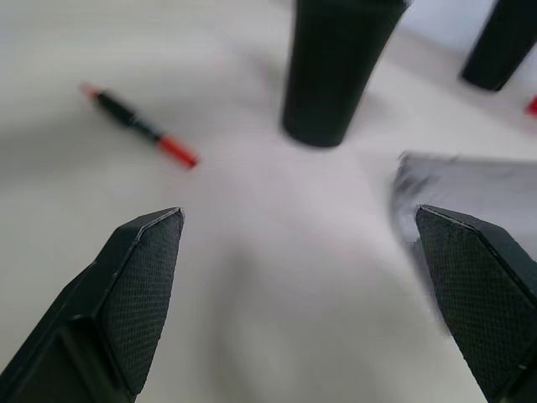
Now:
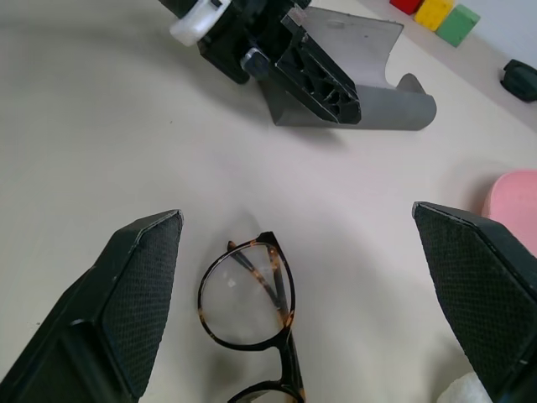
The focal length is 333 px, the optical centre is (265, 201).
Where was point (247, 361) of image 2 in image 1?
out of view
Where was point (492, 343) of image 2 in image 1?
on the gripper
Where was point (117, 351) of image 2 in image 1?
on the gripper
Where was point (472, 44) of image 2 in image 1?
out of view
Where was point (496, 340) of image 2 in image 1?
on the gripper
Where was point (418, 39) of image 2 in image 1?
out of view
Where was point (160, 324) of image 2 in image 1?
on the gripper
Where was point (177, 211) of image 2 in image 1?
on the gripper
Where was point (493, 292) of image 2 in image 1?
on the gripper
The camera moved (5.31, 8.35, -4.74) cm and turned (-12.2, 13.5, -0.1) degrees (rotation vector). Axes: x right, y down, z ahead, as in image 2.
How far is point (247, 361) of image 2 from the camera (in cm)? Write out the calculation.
In image 1: out of view, so can't triangulate
Depth ≈ 14.9 cm
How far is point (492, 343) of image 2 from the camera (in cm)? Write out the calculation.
In image 1: it moves with the camera, so can't triangulate
Depth ≈ 6.7 cm
